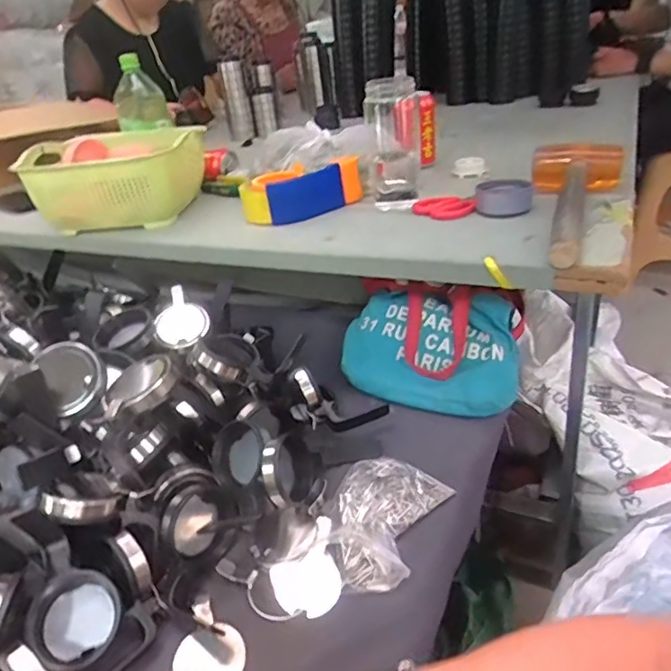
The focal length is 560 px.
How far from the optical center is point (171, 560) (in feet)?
1.62

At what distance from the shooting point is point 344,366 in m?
0.71

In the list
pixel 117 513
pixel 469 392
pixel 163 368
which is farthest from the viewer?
pixel 469 392

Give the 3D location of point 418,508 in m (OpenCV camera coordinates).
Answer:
(0.081, 0.168, 0.542)

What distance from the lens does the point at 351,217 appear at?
74.5cm

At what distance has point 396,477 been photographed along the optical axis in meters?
0.57

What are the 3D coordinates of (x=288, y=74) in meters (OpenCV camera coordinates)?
(-0.164, -0.909, 1.950)

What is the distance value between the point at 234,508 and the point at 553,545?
0.72 metres

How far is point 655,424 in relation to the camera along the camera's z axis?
1045 mm

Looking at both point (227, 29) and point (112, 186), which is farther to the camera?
point (227, 29)

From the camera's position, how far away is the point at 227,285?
32.30 inches

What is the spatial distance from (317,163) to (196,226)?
198 millimetres

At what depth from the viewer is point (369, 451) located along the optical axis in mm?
605

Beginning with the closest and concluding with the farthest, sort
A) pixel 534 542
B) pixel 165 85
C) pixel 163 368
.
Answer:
pixel 163 368 → pixel 534 542 → pixel 165 85

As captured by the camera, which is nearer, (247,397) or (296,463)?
(296,463)

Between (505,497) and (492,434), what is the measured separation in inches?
14.59

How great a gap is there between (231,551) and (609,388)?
84.6 centimetres

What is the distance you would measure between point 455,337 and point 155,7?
1377 mm

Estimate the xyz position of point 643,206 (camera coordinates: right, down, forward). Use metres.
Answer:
(0.973, -0.407, 1.769)

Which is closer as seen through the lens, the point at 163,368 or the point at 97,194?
the point at 163,368

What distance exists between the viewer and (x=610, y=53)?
1.51 m

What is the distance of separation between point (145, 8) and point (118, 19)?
0.08m

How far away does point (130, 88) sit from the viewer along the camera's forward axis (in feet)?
3.18
